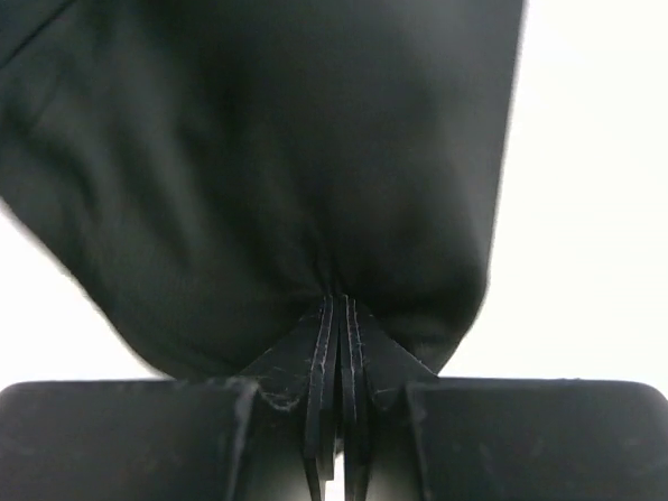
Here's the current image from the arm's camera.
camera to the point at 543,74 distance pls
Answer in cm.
That's 16.0 cm.
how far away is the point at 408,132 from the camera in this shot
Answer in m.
Its depth is about 0.139 m.
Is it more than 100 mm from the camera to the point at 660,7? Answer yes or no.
Yes.
